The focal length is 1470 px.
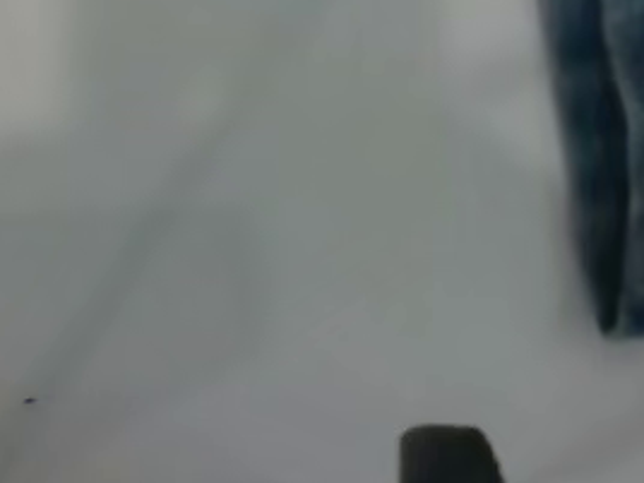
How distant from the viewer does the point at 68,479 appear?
21.0 cm

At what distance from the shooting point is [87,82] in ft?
0.664

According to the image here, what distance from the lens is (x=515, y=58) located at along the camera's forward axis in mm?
211

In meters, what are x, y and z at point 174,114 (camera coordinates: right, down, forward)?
(-0.021, -0.018, 0.205)

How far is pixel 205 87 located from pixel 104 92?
0.046 feet

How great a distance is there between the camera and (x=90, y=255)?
20.8 cm

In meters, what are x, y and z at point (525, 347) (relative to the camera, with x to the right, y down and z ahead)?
(0.030, 0.015, 0.215)

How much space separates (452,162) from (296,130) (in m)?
0.023

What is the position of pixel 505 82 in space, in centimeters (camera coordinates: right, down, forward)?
(2.6, -2.3, 21.2)

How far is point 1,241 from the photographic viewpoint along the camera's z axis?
0.205m

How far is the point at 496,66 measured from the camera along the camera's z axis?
0.692 ft

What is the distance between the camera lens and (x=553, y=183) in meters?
0.215

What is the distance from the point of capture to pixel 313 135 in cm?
21.0

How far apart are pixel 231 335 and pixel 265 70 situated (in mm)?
39

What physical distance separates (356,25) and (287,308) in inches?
1.67

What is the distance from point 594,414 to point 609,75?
1.92 inches

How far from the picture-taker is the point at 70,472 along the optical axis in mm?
210

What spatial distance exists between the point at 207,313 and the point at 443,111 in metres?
0.045
